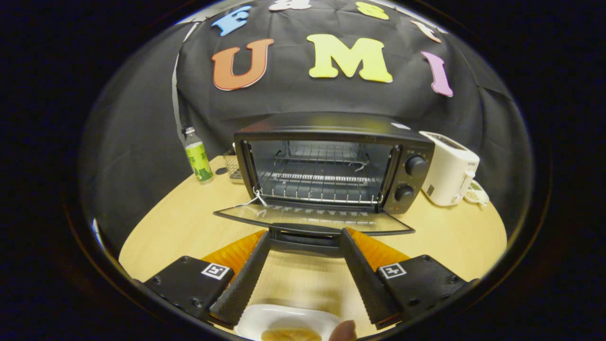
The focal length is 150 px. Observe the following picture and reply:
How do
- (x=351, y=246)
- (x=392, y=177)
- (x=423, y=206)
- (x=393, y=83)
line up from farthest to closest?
(x=393, y=83)
(x=423, y=206)
(x=392, y=177)
(x=351, y=246)

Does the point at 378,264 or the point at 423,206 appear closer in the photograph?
the point at 378,264

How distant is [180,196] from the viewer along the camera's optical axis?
36.4 centimetres

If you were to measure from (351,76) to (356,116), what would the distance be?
32.4cm

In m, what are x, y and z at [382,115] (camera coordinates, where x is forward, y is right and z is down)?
(0.513, 0.296, -0.277)

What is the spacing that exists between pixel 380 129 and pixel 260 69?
57.4cm

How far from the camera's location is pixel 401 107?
0.485m

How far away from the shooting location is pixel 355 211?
11.43 inches

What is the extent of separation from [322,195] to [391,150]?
0.545ft

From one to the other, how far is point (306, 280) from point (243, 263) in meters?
0.149

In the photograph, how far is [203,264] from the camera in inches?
2.49

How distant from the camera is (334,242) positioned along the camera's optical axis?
0.489 feet

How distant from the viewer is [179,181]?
0.637m

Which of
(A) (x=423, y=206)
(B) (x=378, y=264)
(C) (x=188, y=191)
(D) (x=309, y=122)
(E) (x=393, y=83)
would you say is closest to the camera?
(B) (x=378, y=264)

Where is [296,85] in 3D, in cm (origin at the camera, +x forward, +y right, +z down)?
(49.7, -4.0, -40.5)

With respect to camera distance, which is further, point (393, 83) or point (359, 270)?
point (393, 83)

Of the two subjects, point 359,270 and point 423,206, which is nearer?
point 359,270

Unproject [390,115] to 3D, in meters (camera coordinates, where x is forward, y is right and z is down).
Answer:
(0.508, 0.332, -0.282)

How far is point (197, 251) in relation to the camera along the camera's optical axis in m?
0.207

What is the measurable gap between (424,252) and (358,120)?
0.320 meters

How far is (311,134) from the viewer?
0.209 m

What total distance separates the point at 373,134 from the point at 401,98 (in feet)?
1.637

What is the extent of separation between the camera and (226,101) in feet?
1.742
